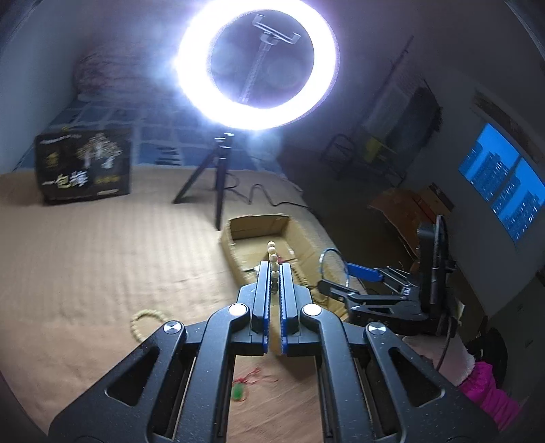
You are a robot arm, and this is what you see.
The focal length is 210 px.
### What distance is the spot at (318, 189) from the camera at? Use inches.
approx. 65.5 inches

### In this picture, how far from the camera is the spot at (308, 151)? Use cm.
approx. 221.3 centimetres

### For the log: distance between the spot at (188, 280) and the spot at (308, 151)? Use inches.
approx. 83.4 inches

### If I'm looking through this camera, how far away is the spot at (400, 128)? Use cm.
approx. 202.0 centimetres

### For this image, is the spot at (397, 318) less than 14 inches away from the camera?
yes

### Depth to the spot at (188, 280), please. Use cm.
approx. 33.4 centimetres

